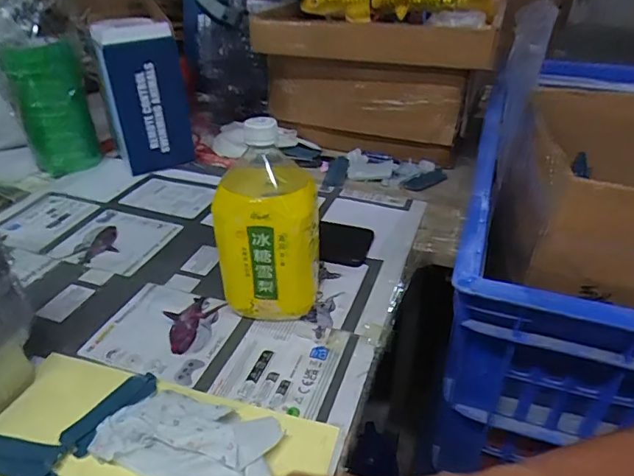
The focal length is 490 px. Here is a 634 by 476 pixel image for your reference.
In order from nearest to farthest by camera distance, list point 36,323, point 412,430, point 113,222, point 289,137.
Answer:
point 36,323 → point 113,222 → point 289,137 → point 412,430

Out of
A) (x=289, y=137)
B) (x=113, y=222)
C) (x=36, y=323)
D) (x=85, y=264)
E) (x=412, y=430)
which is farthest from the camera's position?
(x=412, y=430)

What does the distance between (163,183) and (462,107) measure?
1.586ft

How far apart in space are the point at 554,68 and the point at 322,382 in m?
0.78

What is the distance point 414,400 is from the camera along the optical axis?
4.049ft

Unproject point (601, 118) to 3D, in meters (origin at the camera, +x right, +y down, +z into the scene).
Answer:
(0.353, -0.148, 0.612)

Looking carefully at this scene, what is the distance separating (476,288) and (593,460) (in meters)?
0.15

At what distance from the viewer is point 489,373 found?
18.71 inches

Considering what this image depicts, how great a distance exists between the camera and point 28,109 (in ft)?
2.42

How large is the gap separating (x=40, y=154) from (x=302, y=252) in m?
0.56

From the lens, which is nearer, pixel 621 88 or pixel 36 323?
pixel 36 323

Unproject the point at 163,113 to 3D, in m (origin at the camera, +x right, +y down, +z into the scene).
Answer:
(-0.241, -0.196, 0.757)

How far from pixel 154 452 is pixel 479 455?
1.182 ft

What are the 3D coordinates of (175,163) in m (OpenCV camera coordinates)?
(-0.233, -0.122, 0.799)

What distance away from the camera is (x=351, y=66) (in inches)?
29.45

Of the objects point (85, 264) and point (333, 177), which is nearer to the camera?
point (85, 264)

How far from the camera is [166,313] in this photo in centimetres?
52.1

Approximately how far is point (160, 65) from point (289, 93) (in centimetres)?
23.1

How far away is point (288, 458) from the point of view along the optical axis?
38.1 cm

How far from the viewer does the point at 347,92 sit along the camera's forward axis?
0.79 meters

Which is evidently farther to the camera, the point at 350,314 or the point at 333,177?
the point at 333,177

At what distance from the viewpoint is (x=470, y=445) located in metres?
0.55

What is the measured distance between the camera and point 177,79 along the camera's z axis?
0.75m
